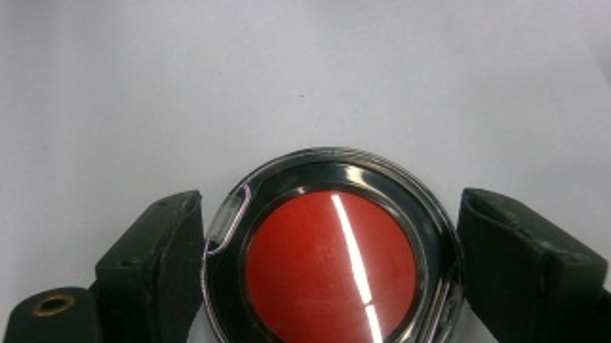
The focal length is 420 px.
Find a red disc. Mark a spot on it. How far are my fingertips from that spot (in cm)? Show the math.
Where the fingertips would meet: at (332, 252), depth ≈ 11.2 cm
Red disc: at (330, 263), depth ≈ 8.8 cm
Ahead = object depth − fingertip depth = 8.8 − 11.2 = -2.4 cm
Right of the fingertips ≈ -0.2 cm
Down from the fingertips ≈ 0.1 cm
Distance = √(ahead² + right² + down²) = √((-2.4)² + (-0.2)² + 0.1²) = 2.4 cm
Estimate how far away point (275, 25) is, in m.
0.136
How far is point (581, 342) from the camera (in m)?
0.066
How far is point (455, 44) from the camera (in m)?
0.131
